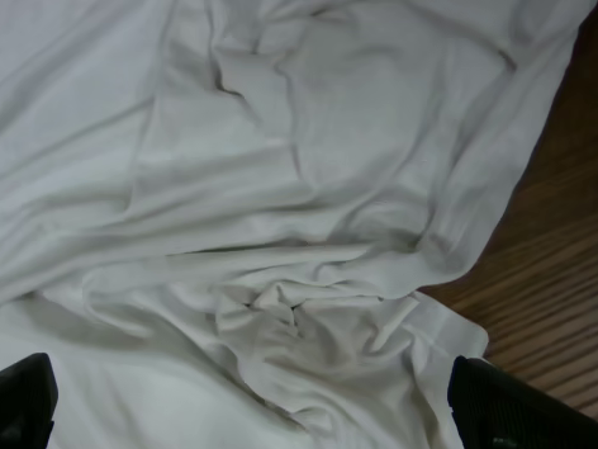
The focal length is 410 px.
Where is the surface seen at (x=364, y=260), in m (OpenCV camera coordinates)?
(0.036, 0.020, 0.234)

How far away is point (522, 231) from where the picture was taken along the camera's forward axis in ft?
0.747

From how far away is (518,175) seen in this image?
229mm

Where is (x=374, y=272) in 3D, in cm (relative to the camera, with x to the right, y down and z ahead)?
(4.1, 2.6, 23.3)

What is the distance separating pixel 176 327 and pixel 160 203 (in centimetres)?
7.7

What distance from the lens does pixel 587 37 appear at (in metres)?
0.229

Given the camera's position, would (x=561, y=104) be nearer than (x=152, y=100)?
Yes

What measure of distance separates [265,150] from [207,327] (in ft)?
0.364

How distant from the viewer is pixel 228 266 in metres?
0.241

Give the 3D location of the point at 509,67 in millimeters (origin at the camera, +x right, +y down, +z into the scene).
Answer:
(113, -84, 232)

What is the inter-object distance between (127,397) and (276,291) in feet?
0.380

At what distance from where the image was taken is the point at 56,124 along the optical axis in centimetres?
25.6

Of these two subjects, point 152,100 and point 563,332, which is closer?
point 563,332

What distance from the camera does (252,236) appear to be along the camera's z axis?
24.1 cm

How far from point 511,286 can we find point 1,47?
1.159 ft

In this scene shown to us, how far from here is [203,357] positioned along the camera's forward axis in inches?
9.49

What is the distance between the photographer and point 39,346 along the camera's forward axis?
25.2 cm

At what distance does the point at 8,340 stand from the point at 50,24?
0.213 m

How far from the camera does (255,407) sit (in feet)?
0.777

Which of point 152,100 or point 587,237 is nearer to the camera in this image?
point 587,237

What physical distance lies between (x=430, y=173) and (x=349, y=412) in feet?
0.460
